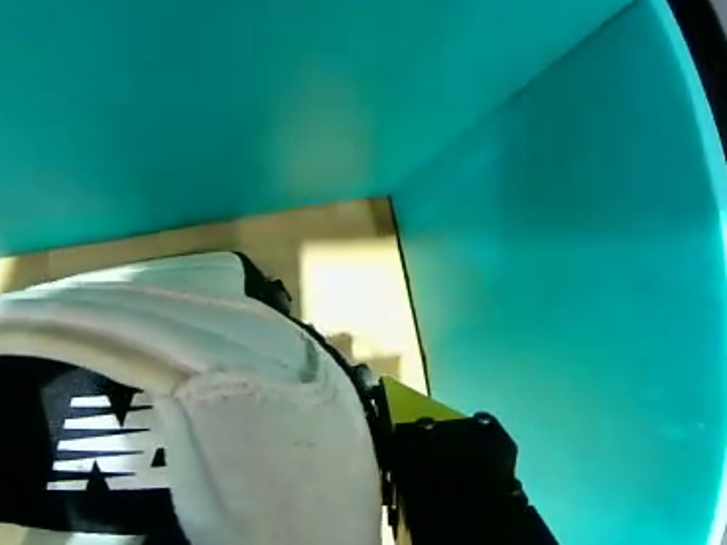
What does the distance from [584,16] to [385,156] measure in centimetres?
7.3

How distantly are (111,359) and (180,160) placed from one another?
0.155 ft

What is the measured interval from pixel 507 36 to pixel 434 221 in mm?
86

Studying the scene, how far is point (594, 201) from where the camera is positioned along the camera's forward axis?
0.264ft

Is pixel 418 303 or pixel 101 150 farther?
pixel 418 303

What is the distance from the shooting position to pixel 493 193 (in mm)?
113

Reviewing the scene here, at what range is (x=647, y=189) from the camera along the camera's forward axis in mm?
67

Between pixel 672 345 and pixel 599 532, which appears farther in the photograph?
pixel 599 532

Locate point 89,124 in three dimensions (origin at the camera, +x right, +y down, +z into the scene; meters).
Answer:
(-0.049, -0.025, 0.060)

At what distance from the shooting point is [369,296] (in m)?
0.174

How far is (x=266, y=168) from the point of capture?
0.353 feet

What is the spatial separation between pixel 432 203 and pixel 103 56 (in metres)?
0.118

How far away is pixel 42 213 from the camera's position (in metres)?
0.092

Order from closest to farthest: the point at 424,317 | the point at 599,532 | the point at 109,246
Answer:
the point at 599,532 → the point at 109,246 → the point at 424,317

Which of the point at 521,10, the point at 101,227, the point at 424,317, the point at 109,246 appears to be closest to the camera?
the point at 521,10

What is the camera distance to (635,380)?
0.078m

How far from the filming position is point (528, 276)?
0.107 metres

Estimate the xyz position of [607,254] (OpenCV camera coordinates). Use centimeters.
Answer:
(5.3, -0.3, 8.0)

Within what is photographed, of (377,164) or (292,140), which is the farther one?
(377,164)

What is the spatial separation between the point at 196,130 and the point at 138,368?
4.9 centimetres

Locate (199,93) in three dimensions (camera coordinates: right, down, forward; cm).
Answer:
(-2.8, -3.0, 6.2)

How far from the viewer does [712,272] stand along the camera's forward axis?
2.23 inches
